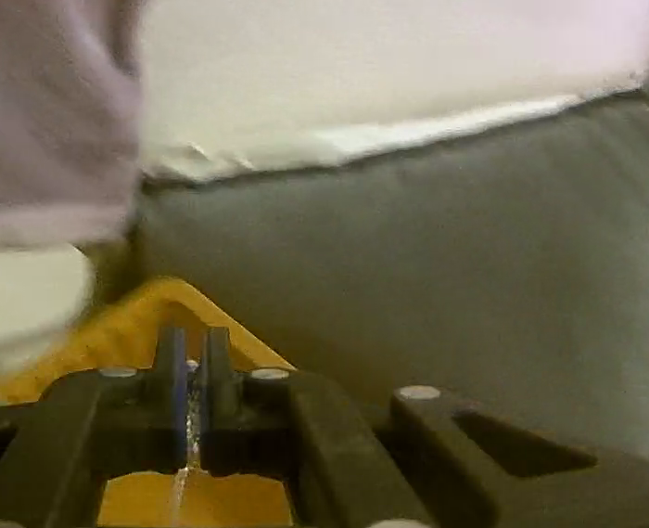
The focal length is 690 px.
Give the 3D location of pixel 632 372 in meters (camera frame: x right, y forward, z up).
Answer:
(0.169, 0.346, -0.062)

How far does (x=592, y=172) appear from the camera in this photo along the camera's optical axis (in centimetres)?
34.8

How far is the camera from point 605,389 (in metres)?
0.347

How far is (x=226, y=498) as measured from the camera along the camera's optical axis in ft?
1.108

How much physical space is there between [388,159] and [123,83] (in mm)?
168

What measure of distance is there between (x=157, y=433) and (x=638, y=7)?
146.9 centimetres

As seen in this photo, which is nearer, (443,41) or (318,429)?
(318,429)

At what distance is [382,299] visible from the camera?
1.218ft

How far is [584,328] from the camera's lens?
1.133ft

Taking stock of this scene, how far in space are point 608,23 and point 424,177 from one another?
0.993 meters

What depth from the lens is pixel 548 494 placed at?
0.071 metres

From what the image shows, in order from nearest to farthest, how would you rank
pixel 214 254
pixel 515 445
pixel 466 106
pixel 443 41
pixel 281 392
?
pixel 515 445 → pixel 281 392 → pixel 214 254 → pixel 443 41 → pixel 466 106

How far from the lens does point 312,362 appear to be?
0.386 meters

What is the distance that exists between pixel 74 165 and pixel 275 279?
141mm

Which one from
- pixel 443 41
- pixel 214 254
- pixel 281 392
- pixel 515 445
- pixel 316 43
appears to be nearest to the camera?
pixel 515 445

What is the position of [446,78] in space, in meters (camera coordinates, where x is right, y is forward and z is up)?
(0.148, 0.788, 0.213)

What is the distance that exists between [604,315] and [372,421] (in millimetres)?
285

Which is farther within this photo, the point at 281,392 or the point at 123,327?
the point at 123,327

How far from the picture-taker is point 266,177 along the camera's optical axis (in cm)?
42.8

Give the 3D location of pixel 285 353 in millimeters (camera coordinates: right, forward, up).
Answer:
(-22, 394, -51)

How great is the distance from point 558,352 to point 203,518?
199 mm

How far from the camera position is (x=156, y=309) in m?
0.352

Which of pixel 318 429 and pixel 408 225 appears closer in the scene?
pixel 318 429
